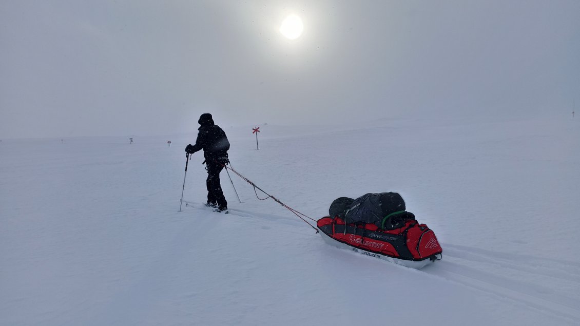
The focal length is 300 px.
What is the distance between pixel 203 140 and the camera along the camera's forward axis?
7297 mm

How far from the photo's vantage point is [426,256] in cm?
399

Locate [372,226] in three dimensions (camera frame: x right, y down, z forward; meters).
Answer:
(1.21, 0.93, 4.40)

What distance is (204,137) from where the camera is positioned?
24.0 ft

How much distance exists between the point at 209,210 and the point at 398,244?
16.1 feet

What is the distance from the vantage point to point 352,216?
4605mm

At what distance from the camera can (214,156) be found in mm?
7395

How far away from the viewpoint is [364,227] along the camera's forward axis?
4500mm

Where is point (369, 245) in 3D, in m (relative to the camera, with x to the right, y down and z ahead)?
(1.17, 1.20, 4.39)

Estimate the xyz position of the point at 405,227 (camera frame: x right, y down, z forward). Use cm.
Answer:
(157, 87, 409)

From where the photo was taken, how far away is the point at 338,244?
4859 millimetres

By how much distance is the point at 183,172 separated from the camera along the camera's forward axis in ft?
45.5

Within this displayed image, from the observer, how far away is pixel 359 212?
4.52m

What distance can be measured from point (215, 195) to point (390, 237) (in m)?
4.60

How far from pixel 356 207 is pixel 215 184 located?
401 centimetres
